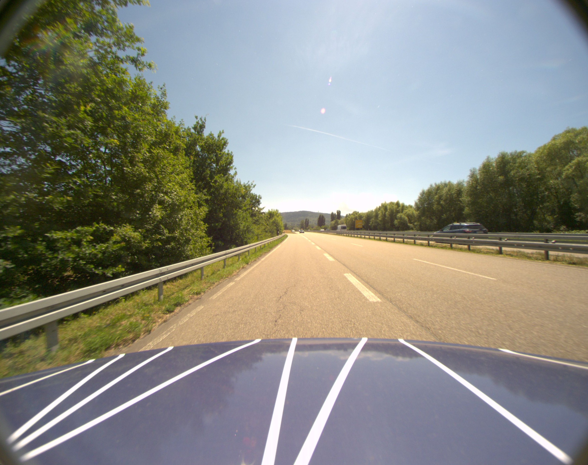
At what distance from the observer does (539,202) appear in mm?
26815

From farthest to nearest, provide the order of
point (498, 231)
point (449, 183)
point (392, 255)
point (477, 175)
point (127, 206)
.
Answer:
point (449, 183) → point (477, 175) → point (498, 231) → point (392, 255) → point (127, 206)

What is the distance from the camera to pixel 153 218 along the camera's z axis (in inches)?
254

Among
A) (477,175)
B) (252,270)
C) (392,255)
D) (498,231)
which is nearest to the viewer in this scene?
(252,270)

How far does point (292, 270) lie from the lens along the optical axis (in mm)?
8530

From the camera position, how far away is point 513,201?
27653 mm

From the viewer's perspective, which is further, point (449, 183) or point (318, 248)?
point (449, 183)

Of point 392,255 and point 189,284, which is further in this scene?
point 392,255

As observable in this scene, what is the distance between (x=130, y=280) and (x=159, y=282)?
352cm

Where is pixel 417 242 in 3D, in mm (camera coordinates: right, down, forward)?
(11849, 743, 20054)

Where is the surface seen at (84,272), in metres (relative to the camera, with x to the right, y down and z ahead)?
(-4.62, 0.83, 4.53)

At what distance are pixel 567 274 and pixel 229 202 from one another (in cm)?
1556

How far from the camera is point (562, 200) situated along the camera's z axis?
3004 centimetres

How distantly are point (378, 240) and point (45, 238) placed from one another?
27.0 m

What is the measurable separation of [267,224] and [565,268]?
108ft

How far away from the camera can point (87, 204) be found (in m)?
4.84

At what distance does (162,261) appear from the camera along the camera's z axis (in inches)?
313

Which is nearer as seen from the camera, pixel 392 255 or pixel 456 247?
pixel 392 255

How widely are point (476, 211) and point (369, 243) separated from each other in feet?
84.9

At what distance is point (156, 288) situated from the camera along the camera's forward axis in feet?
14.4

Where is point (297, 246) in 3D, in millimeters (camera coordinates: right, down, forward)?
(279, 1149, 20322)

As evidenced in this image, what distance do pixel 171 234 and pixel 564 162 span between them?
3935cm

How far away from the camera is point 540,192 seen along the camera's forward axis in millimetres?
27027
